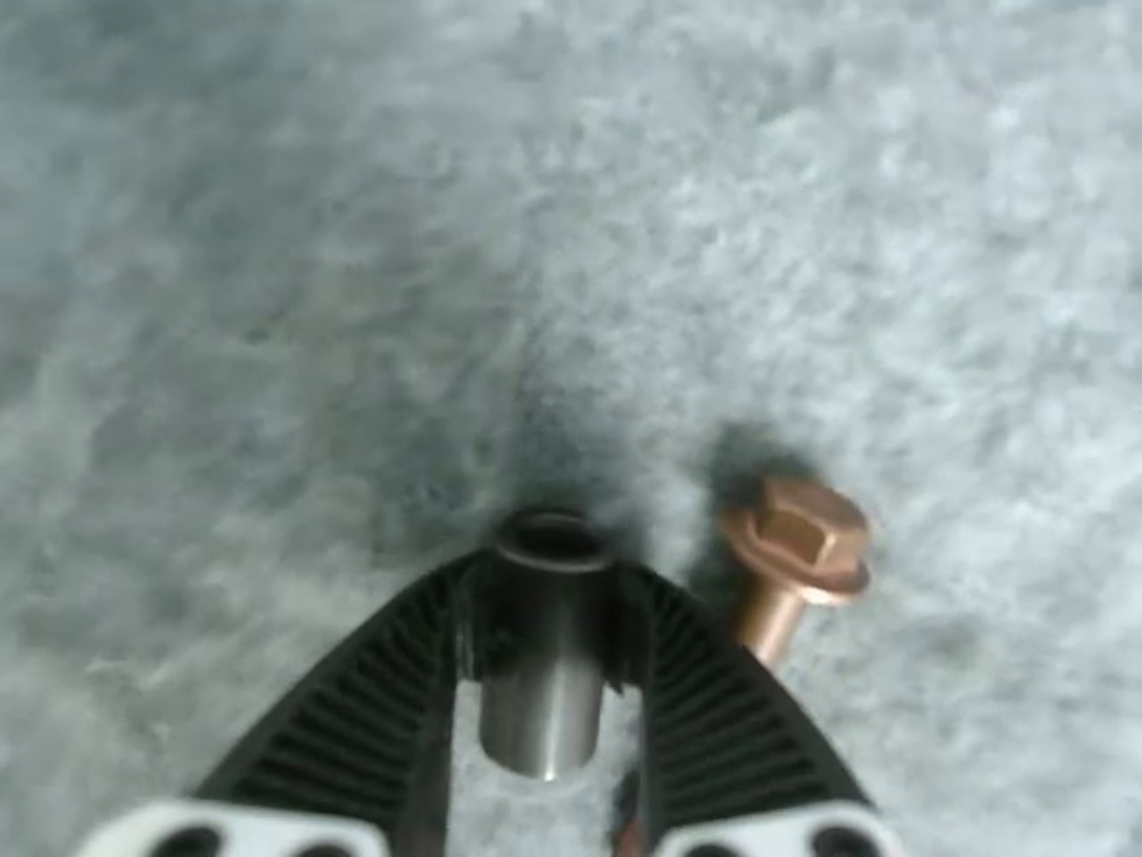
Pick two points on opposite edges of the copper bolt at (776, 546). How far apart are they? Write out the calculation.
True size ≈ 1.6 cm
Edge pixels: (744, 509), (825, 605)
Apparent size = √((825 − 744)² + (605 − 509)²) = 126 px
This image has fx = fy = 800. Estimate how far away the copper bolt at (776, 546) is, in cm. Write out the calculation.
Distance from the camera = focal length × true size / apparent size = 800 × 1.6 / 126 = 10.2 cm
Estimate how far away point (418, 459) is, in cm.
11.8
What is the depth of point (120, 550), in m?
0.126
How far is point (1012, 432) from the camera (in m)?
0.110
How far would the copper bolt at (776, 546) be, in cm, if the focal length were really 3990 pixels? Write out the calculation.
Distance from the camera = focal length × true size / apparent size = 3990 × 1.6 / 126 = 50.7 cm
